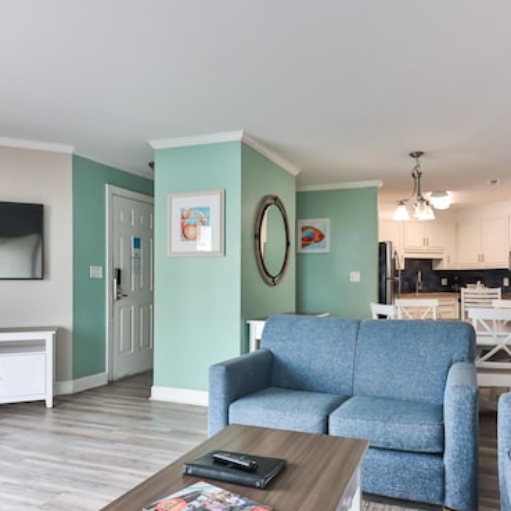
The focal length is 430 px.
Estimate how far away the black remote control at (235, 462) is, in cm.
140.3
